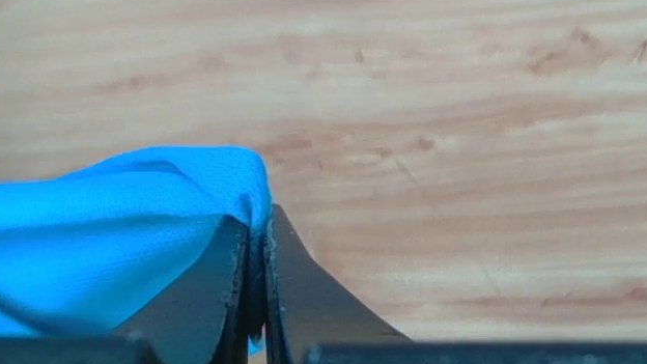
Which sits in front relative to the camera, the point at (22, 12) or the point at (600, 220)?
The point at (600, 220)
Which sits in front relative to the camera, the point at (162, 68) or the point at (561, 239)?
The point at (561, 239)
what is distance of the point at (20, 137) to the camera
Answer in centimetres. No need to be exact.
50 cm
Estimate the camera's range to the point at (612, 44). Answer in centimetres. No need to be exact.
49 cm
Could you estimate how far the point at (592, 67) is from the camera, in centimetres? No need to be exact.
48 cm
